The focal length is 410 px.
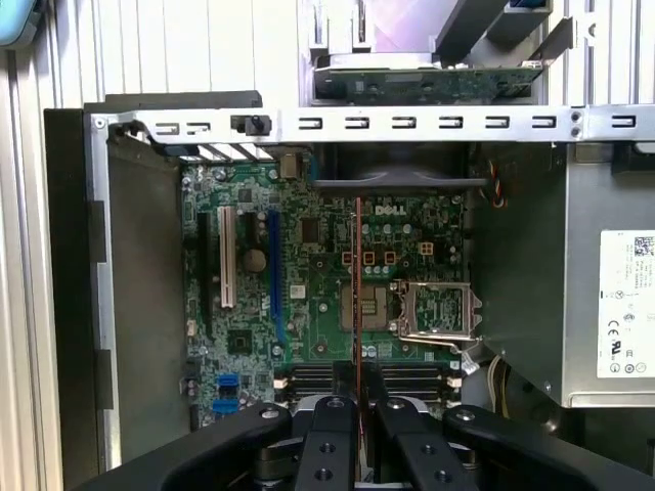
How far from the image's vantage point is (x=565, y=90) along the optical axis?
1.166 feet

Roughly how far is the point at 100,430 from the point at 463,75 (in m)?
0.313

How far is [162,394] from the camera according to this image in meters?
0.315

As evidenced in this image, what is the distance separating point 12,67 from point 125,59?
0.103 m

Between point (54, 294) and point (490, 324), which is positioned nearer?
point (54, 294)

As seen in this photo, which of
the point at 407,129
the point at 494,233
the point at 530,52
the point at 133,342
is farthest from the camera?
the point at 530,52

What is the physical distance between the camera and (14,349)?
0.372m

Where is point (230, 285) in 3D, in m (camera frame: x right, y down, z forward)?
(-0.082, 0.031, 0.342)

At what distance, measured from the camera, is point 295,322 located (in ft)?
1.171

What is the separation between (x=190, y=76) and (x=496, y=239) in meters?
0.293

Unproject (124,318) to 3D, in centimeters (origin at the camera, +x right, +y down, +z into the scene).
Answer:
(-13.3, 4.5, 26.2)

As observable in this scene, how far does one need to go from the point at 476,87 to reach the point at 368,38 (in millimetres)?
97

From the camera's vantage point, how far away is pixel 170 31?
35.4 cm

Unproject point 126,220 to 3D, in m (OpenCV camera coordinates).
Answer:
(-0.134, -0.020, 0.267)

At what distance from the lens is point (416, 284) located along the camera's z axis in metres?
0.344

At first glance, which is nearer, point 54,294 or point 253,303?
point 54,294

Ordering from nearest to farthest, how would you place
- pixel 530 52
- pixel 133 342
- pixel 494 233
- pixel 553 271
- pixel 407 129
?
pixel 407 129 < pixel 553 271 < pixel 133 342 < pixel 494 233 < pixel 530 52

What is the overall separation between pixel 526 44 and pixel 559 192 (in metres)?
0.208

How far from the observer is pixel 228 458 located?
9.5 cm

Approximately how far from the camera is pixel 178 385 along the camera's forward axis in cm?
34.4

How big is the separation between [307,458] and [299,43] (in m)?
0.351

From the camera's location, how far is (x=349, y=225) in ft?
1.149

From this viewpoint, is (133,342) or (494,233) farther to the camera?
(494,233)
